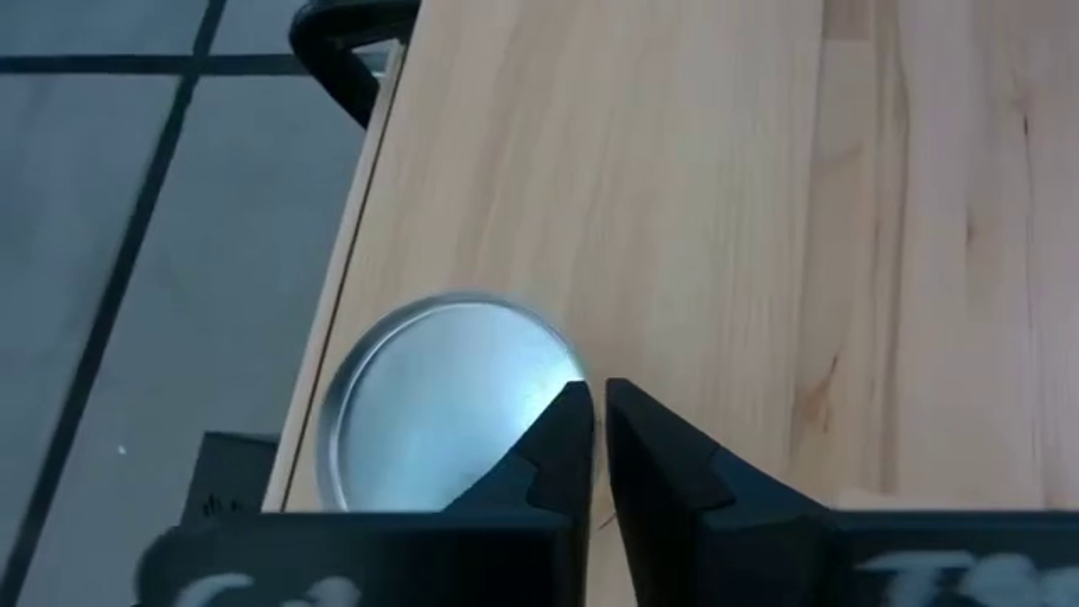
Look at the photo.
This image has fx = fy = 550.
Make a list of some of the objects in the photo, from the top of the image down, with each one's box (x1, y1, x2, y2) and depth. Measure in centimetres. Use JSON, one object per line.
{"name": "black plastic handle", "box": [290, 0, 420, 128], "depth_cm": 31.1}
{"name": "round silver metal lid", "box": [317, 293, 583, 511], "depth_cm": 13.1}

